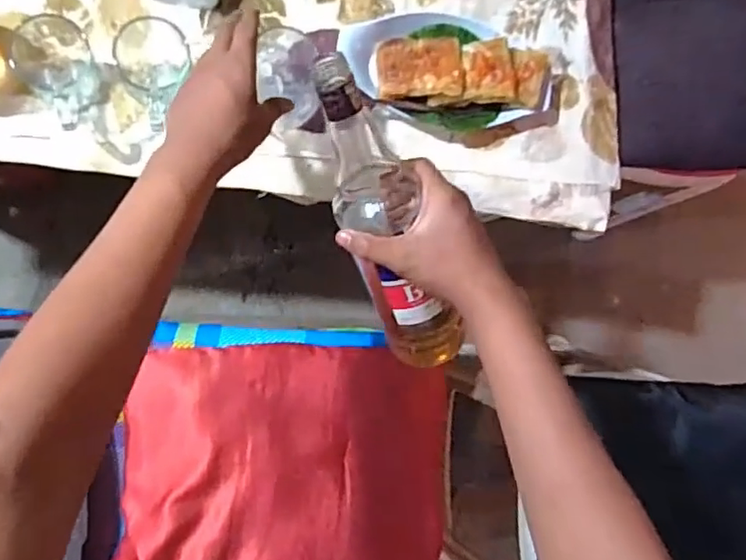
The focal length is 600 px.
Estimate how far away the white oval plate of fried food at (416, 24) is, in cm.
65.9
